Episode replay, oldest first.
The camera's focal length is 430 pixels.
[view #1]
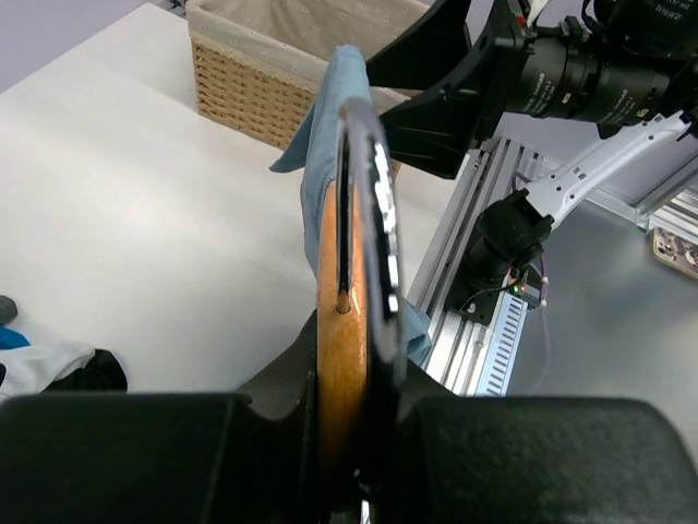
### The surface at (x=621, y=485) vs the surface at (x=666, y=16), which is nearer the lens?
Going with the surface at (x=621, y=485).

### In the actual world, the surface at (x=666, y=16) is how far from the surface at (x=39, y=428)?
Looks like 32.2 cm.

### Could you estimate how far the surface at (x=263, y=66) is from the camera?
Maybe 58.9 cm.

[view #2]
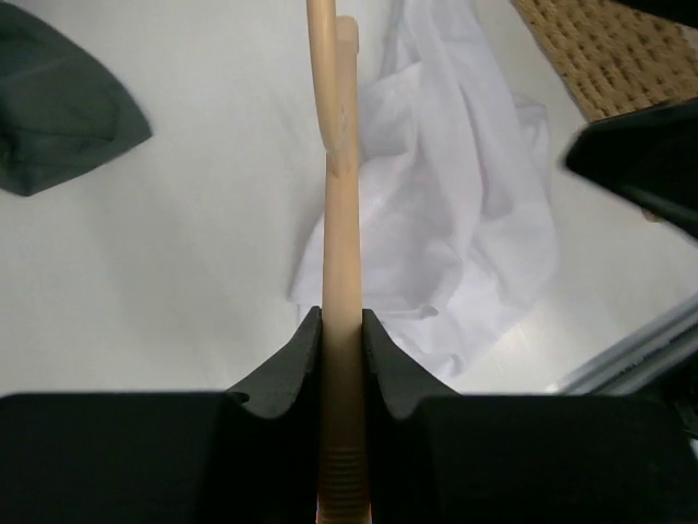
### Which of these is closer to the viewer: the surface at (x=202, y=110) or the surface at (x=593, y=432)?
The surface at (x=593, y=432), I think.

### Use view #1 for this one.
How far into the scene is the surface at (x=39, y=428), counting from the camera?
It's about 3.2 cm away.

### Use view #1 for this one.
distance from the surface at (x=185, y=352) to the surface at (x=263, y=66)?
Straight line: 39.8 cm.

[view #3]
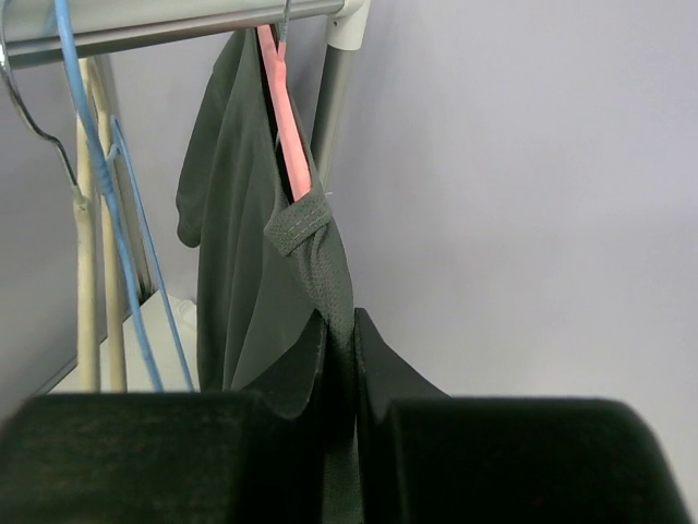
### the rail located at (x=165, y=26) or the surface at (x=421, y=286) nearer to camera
The closer one is the rail located at (x=165, y=26).

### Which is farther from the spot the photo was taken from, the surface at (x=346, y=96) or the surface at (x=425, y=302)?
It's the surface at (x=425, y=302).

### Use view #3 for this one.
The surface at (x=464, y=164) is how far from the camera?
It's roughly 35.2 cm from the lens.

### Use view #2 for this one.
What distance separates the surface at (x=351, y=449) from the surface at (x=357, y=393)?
I get 1.4 cm.

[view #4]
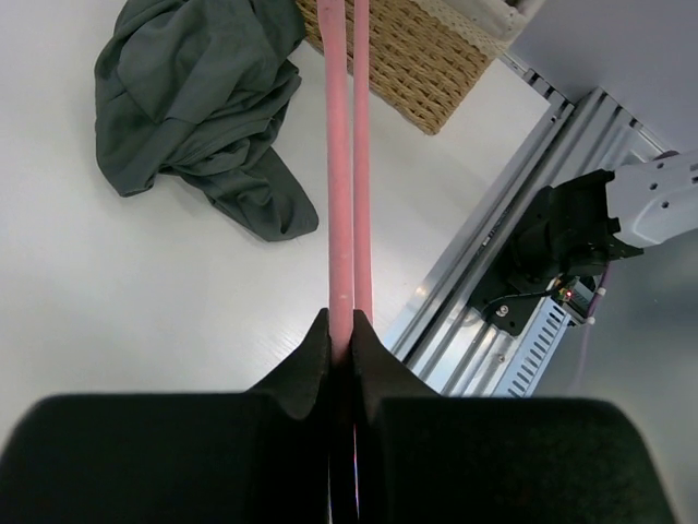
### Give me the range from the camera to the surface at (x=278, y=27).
About 45.0 cm from the camera.

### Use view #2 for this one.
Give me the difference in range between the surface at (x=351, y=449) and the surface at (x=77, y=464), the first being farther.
Depth difference is 7.8 cm.

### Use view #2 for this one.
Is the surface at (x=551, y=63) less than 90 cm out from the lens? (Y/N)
Y.

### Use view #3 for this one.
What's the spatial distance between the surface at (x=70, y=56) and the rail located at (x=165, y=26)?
About 4.5 cm.

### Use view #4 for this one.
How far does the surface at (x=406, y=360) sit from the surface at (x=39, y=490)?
About 44.0 cm apart.

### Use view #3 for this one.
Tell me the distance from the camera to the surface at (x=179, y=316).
Maybe 65.1 cm.

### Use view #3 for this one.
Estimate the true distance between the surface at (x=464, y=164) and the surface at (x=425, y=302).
Estimated: 17.0 cm.

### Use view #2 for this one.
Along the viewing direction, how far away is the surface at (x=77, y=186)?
I'd estimate 39.9 cm.

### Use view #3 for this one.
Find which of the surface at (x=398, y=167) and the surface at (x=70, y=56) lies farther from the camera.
The surface at (x=398, y=167), I'd say.

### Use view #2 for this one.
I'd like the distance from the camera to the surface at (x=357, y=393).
The depth is 11.7 cm.

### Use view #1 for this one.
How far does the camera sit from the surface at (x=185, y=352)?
The surface at (x=185, y=352) sits about 51.8 cm away.

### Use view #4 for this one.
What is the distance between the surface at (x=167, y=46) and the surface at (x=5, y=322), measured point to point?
About 28.7 cm, straight-line.

